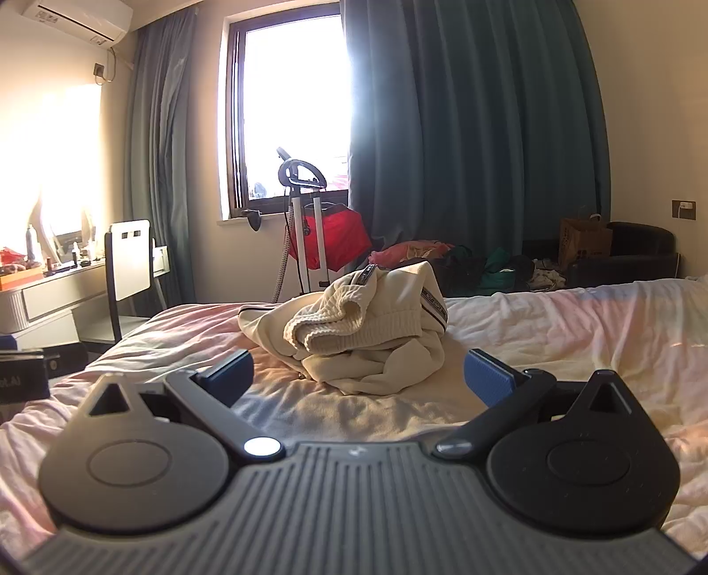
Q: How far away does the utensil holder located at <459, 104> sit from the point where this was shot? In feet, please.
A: Not in view
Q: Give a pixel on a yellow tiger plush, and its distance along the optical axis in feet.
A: Not in the image
